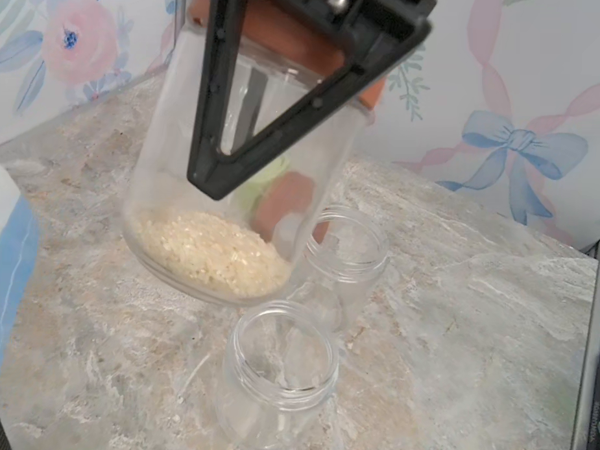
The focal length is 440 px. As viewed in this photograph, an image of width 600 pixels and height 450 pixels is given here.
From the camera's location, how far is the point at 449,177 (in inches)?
29.92

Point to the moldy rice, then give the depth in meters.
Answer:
[212,258], 0.181 meters

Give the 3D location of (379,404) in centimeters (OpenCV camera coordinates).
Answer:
(7.0, 15.8, 42.2)

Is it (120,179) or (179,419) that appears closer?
(179,419)

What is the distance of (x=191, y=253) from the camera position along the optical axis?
17.9 centimetres

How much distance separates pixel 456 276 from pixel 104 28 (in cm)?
60.3

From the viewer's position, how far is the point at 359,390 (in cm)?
42.6

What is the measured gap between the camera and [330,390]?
0.319 metres

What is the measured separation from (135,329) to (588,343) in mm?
492

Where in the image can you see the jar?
[161,156]

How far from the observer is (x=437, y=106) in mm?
719

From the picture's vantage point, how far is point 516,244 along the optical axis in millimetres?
649

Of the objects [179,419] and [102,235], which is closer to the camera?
[179,419]

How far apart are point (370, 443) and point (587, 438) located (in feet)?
0.701

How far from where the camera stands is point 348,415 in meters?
0.404

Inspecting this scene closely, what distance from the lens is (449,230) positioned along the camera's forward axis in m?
0.635

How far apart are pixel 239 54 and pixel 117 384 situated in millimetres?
307

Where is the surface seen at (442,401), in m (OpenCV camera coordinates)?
(0.130, 0.159, 0.446)

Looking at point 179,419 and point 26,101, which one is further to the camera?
point 26,101
